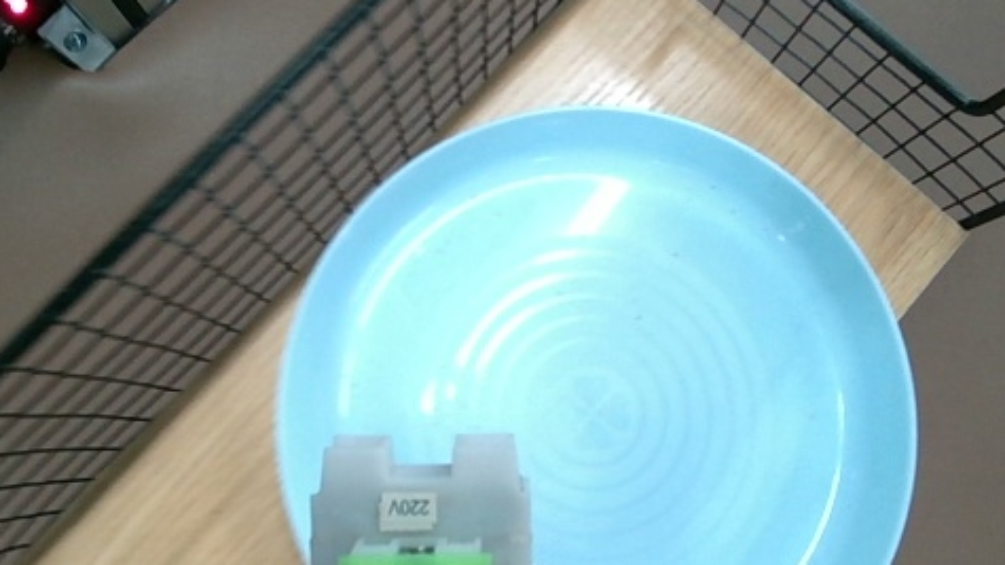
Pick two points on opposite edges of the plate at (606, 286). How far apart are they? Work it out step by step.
True span: about 18.5 cm
Opposite edges: (321, 261), (909, 504)
Span in the image = sqrt((909 - 321)^2 + (504 - 261)^2) = 636 px
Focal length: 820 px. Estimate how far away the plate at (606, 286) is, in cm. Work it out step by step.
Depth = focal length * true span / span in the image = 820 * 18.5 / 636 = 23.9 cm
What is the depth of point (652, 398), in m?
0.26
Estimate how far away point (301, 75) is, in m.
0.17
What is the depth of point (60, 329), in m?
0.17
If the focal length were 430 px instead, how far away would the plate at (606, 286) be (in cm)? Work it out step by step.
Depth = focal length * true span / span in the image = 430 * 18.5 / 636 = 12.5 cm
